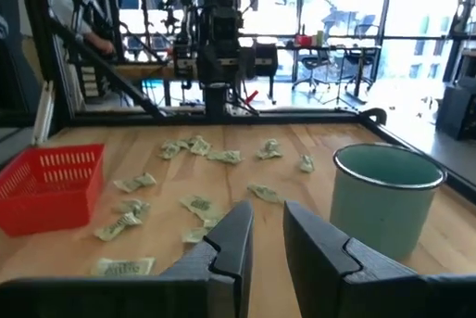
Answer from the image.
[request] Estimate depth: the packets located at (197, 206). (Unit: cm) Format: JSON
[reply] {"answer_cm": 40.7}
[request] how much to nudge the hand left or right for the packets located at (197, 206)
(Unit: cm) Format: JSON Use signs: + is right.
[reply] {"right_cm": -7.4}
